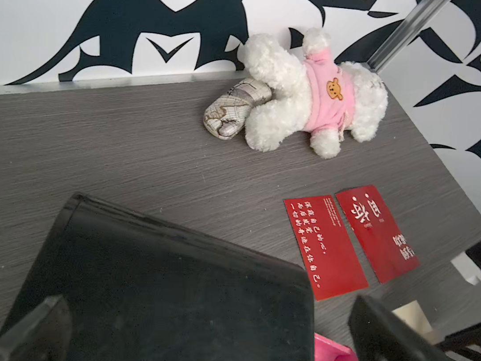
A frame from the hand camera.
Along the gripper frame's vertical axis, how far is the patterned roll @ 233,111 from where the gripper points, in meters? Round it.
0.09 down

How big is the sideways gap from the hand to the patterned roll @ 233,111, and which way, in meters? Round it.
0.05 to the right

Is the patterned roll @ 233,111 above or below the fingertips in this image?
above

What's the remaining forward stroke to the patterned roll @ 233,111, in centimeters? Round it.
42

